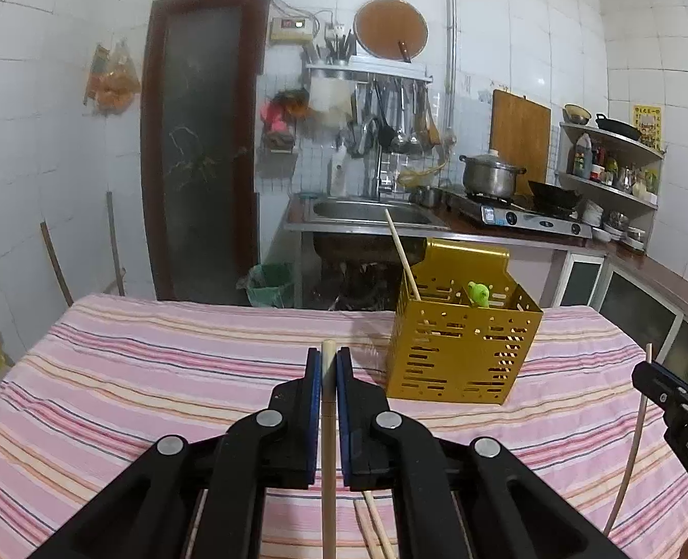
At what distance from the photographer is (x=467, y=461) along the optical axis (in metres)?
0.062

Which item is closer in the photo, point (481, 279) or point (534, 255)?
point (481, 279)

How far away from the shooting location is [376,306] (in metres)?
1.467

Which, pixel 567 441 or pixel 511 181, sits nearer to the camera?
pixel 567 441

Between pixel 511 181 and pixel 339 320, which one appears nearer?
pixel 339 320

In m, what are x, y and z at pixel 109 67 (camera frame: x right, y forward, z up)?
(-1.166, 0.992, 1.081)

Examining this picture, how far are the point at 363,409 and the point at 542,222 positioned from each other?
1410 mm

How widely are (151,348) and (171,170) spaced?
1395mm

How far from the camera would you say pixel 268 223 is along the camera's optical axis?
1567 mm

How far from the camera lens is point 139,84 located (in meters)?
1.157

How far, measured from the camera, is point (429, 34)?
48.32 inches

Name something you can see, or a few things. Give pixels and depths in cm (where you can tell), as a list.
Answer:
- pink-striped tabletop (123,364): 32.1 cm
- pale wooden chopstick (329,492)

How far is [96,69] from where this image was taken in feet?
3.140

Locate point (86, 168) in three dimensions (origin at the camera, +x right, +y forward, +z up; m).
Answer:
(-1.286, 1.133, 0.567)

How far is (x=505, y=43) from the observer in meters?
1.253

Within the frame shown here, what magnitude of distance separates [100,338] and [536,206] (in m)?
1.727

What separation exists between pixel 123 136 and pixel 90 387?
1603 mm

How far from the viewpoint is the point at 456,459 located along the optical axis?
0.065 m
